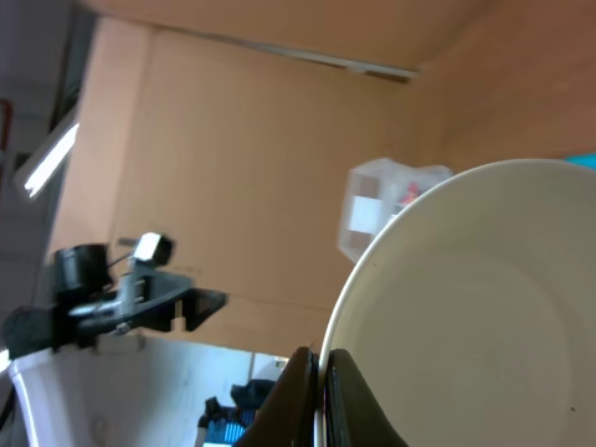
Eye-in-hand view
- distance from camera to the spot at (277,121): 1.070 metres
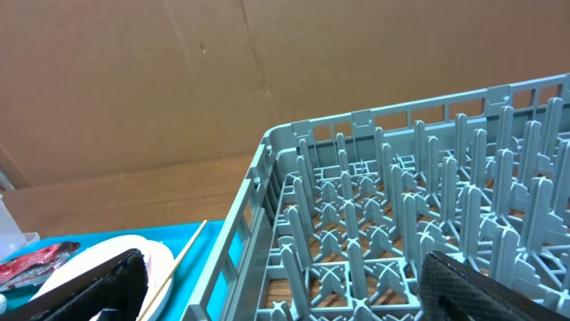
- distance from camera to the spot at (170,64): 0.589 metres
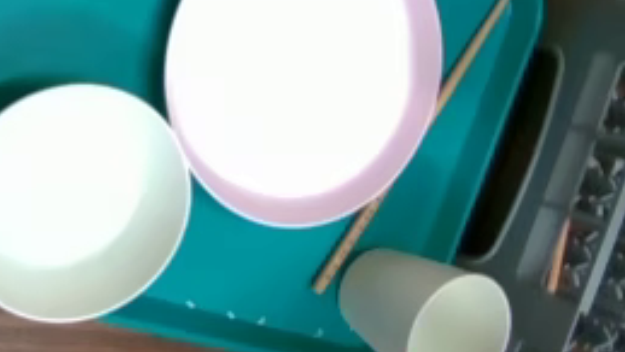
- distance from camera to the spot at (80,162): 0.411 metres
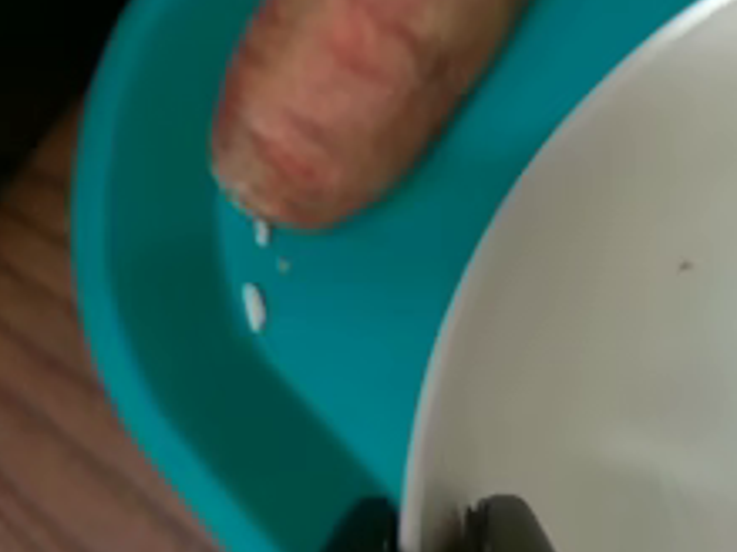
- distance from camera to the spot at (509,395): 0.094 metres
